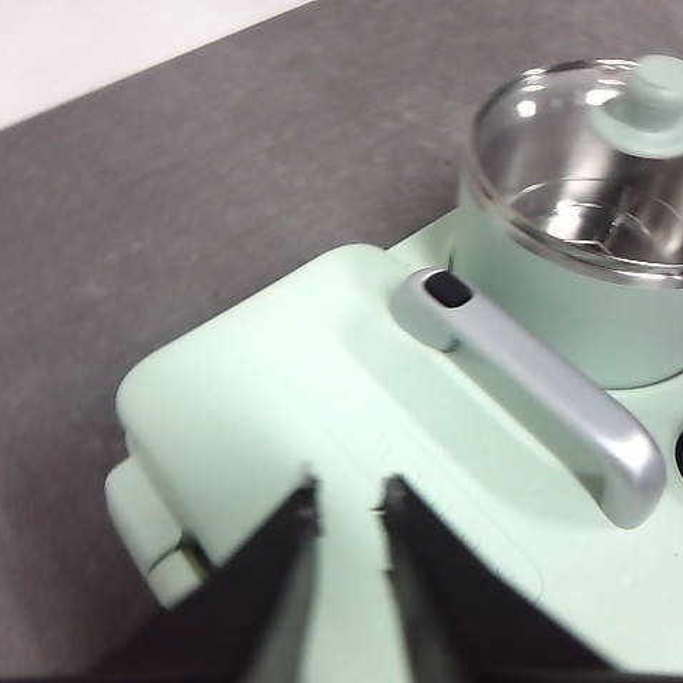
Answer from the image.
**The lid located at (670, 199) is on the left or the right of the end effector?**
right

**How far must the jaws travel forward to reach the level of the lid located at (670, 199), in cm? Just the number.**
27.3

